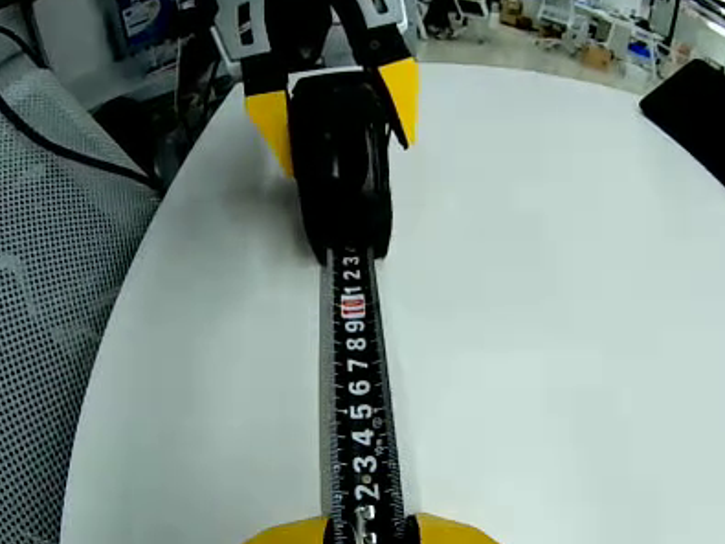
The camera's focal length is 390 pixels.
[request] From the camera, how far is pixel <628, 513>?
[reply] ~10 cm
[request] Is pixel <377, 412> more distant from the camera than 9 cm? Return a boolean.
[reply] true
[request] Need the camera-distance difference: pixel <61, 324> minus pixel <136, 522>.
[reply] ~7 cm
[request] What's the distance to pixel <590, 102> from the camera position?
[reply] ~36 cm
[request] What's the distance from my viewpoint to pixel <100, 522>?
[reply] ~11 cm
